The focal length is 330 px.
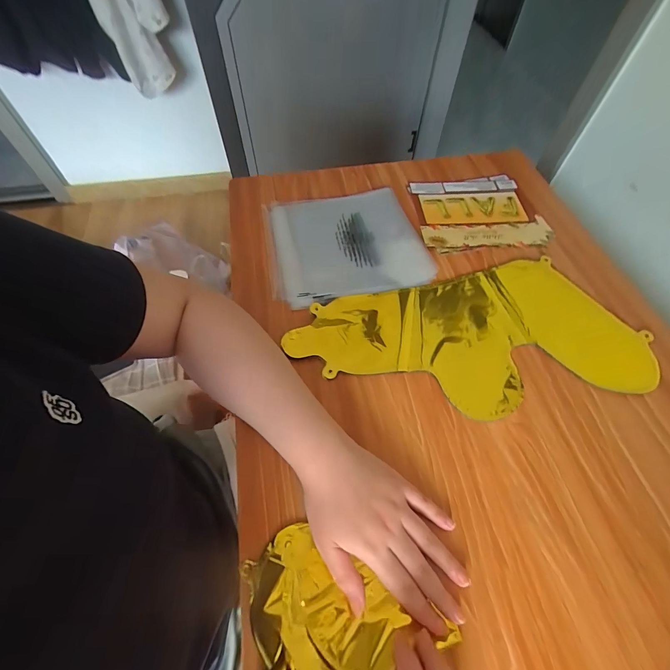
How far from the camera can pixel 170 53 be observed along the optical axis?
50.65 inches

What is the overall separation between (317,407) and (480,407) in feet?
0.608

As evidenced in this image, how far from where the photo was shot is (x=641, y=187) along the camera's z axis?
733 millimetres

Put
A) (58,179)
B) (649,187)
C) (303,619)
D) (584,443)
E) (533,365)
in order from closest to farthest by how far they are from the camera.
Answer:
1. (303,619)
2. (584,443)
3. (533,365)
4. (649,187)
5. (58,179)

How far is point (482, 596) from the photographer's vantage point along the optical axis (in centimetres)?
28.8

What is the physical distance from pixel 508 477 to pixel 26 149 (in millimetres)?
2046

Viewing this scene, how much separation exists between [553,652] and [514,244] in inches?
18.25

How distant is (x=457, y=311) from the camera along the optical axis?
44.5 centimetres

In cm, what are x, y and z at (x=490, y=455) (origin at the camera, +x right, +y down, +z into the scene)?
(16.3, 12.7, 35.0)

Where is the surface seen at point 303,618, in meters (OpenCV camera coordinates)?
(-0.025, 0.229, 0.270)

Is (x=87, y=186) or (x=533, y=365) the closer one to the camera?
(x=533, y=365)

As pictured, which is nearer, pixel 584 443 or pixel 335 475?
pixel 335 475

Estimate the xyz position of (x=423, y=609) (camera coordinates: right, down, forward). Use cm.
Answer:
(7.2, 22.5, 27.3)

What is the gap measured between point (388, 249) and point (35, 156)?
180.7cm

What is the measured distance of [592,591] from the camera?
292 millimetres

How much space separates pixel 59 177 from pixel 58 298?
5.988 ft

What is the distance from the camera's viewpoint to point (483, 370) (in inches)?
15.66

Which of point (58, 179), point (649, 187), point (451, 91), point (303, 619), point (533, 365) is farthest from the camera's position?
point (58, 179)

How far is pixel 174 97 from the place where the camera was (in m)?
1.439

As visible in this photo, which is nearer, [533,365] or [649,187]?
[533,365]

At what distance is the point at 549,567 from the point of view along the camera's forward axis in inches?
11.87

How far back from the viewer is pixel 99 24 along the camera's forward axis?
1.021 metres

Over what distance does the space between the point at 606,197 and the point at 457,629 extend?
91.4 cm
